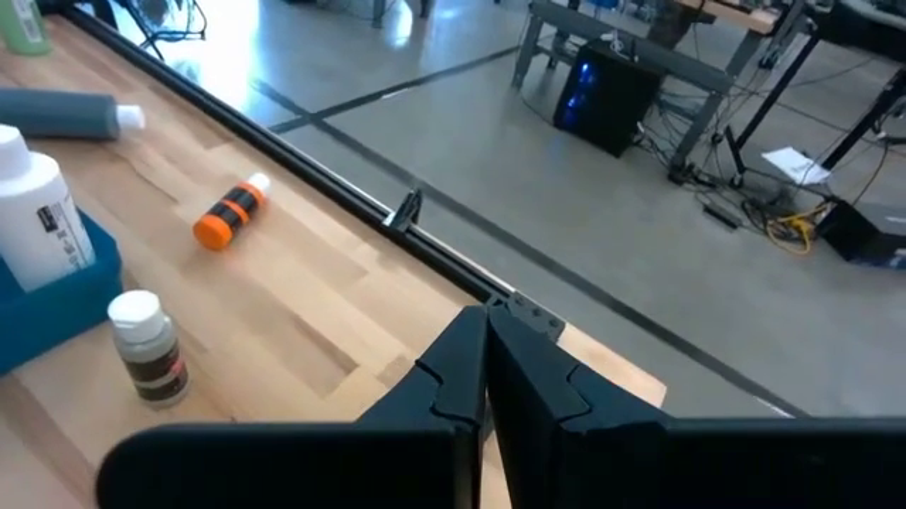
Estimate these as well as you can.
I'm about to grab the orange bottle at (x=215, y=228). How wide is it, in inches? 1.3
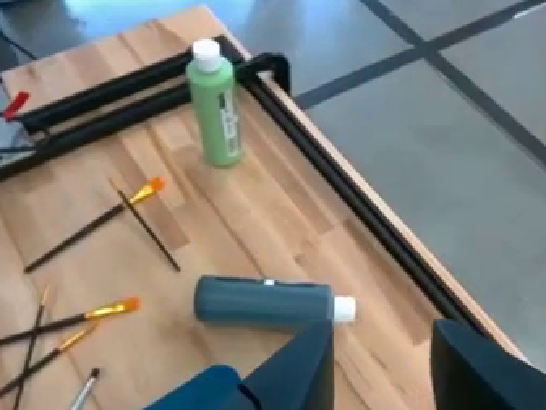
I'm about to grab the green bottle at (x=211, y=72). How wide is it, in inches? 1.8
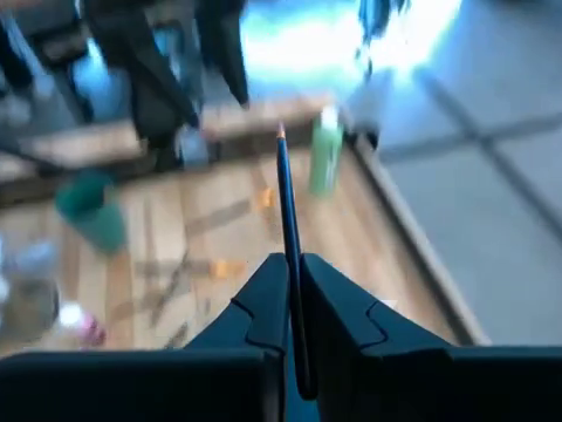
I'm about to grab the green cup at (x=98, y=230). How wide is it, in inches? 2.9
